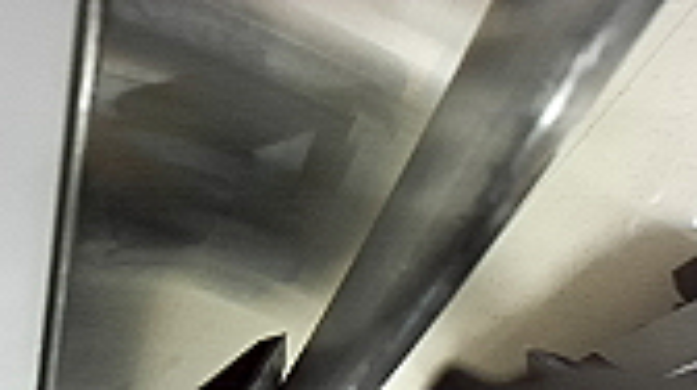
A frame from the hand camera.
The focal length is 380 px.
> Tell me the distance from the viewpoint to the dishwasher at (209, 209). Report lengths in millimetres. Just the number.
180
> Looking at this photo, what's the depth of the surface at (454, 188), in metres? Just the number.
0.078
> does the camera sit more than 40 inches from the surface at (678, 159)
No.
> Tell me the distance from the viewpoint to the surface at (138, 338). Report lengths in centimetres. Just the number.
20.7
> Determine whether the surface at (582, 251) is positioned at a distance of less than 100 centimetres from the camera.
Yes.
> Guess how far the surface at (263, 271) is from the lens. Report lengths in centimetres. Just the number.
21.3
